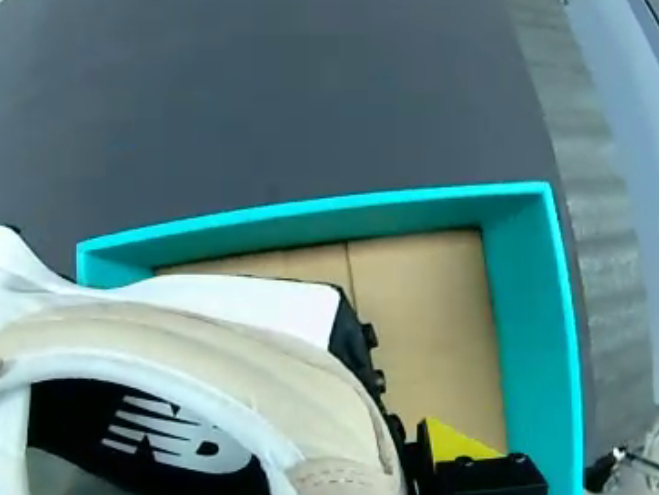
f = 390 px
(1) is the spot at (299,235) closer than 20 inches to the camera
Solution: Yes
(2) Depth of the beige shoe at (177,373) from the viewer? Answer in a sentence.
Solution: The range from the camera to the beige shoe at (177,373) is 7.3 centimeters.
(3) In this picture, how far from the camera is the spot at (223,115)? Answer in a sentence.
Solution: The spot at (223,115) lies at roughly 41.7 centimeters from the camera.
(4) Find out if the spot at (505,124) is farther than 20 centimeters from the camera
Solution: Yes
